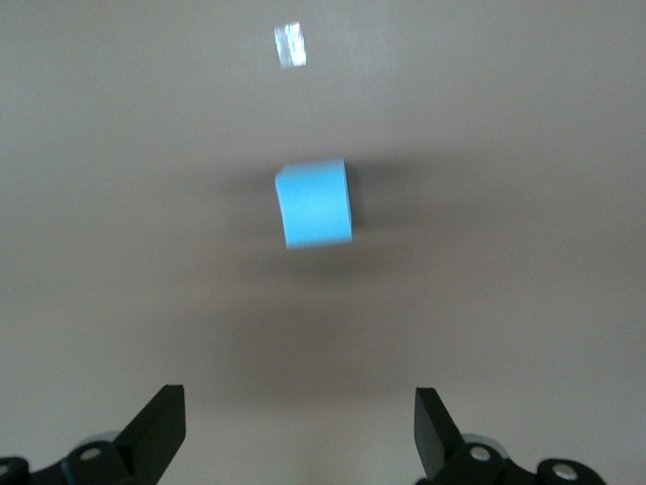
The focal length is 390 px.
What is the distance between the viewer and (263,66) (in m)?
0.350

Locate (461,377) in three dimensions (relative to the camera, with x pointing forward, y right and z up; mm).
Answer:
(475, 165, -159)

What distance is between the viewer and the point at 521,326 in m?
0.446

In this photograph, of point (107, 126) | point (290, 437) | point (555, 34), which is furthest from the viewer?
point (290, 437)

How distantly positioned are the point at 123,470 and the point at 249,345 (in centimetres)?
37.6

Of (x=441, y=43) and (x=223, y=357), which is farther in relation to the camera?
(x=223, y=357)

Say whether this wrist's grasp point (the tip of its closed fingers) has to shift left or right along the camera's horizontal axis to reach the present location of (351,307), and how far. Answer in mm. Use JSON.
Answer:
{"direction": "right", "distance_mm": 39}

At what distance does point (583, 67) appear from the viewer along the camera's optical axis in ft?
1.122

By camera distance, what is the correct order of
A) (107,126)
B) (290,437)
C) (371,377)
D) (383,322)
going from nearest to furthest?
(107,126)
(383,322)
(371,377)
(290,437)

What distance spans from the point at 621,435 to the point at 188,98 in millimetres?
655

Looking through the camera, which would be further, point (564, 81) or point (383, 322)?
point (383, 322)

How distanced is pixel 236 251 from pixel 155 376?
8.15 inches

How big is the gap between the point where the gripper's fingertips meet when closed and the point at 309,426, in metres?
0.389

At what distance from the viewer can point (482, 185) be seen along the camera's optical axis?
38.6 centimetres

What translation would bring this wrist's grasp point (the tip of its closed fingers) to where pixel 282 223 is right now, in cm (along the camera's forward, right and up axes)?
(24.2, -3.5, 8.6)

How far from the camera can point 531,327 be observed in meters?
0.446

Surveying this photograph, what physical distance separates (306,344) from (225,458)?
22.7cm

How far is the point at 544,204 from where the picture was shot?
0.390m

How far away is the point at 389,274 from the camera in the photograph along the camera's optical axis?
0.425 m

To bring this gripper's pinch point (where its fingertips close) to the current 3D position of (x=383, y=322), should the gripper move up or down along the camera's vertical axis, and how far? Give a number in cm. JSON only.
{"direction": "down", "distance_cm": 2.5}

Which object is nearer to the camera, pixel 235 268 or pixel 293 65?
pixel 293 65

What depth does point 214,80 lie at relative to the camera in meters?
0.356

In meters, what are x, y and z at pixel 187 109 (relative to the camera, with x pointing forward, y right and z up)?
(0.366, -0.130, 0.129)

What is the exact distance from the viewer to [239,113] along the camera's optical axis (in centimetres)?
36.7

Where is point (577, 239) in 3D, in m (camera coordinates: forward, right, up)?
(0.405, 0.263, 0.007)

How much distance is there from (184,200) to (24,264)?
204mm

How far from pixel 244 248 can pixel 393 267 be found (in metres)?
0.160
